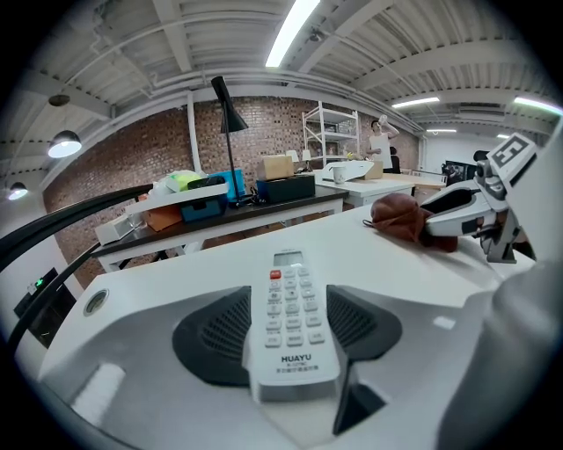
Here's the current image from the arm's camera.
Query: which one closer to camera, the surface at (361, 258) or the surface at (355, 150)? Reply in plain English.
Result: The surface at (361, 258) is closer to the camera.
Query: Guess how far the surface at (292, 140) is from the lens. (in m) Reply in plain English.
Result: It's roughly 2.52 meters from the lens.
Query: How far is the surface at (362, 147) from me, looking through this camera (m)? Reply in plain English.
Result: Looks like 3.16 meters.
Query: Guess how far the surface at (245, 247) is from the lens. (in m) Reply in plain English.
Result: Approximately 0.22 meters.
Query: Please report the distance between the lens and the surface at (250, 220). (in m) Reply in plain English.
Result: Estimated at 0.46 meters.
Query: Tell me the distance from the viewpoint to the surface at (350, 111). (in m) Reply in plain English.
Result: 2.69 meters.
